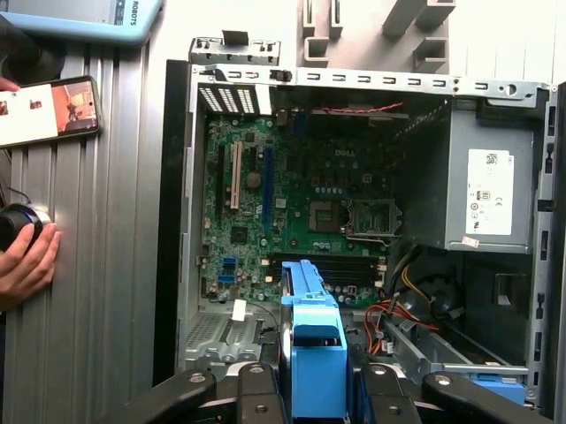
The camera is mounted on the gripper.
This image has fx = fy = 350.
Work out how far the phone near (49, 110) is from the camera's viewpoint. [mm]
463 millimeters

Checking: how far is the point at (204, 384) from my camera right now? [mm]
101 millimeters

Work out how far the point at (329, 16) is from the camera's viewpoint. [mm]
463 millimeters

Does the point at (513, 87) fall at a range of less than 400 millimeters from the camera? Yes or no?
yes

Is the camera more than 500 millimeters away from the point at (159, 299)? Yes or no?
no

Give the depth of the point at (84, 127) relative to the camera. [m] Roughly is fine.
0.46 meters

